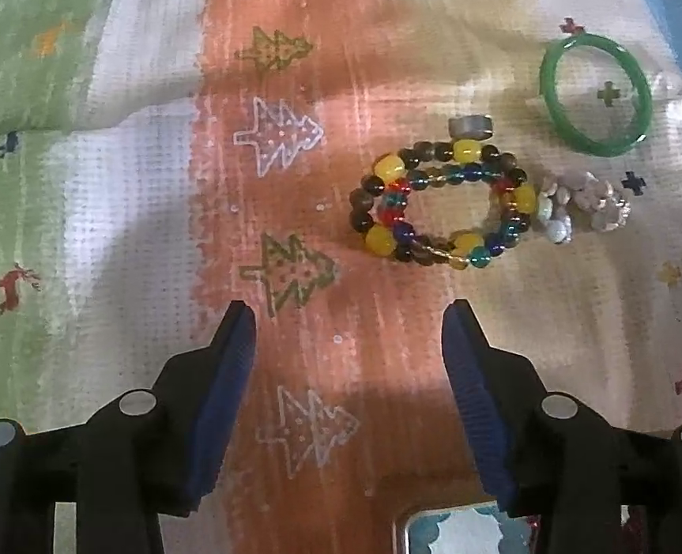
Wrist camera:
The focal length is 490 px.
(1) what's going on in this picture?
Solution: an open black and blue gripper is over a colorful cloth with tree prints, where some beaded jewelry, a green bangle and a small grey ring-like piece are lying.
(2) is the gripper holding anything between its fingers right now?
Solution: no, the gripper's fingers are open with nothing held between them.
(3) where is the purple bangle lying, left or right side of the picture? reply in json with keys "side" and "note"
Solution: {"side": "right", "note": "the bangle is green, not purple"}
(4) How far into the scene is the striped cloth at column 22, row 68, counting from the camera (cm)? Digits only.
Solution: 22.9
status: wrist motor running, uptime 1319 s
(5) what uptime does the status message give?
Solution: the uptime given is 1319 s.
